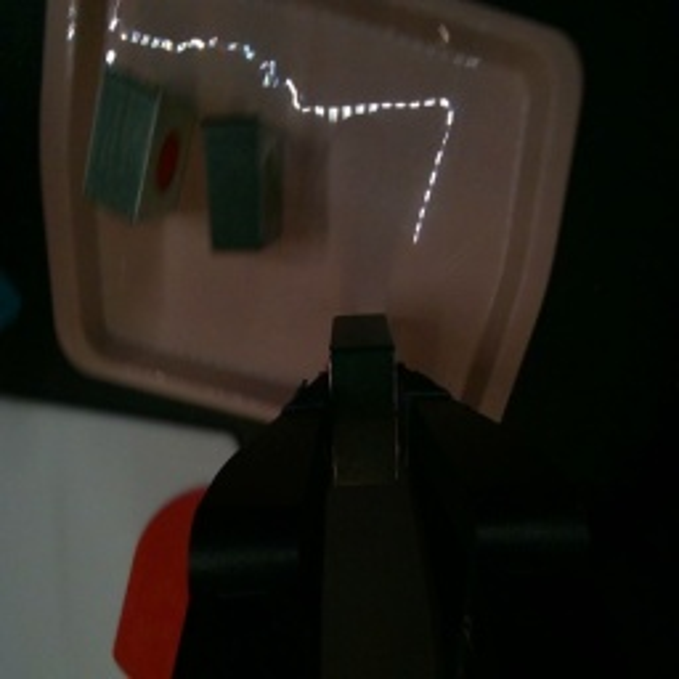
Q1. Is distance camera to the pink tray at 399,216 smaller than 15 centimetres?
[1] No [2] Yes
A1. 1

Q2. Is distance camera to the point at 232,574 smaller than 10 centimetres?
[1] Yes [2] No
A2. 1

Q3. Is distance camera to the point at 404,393 smaller than 30 centimetres?
[1] No [2] Yes
A3. 2

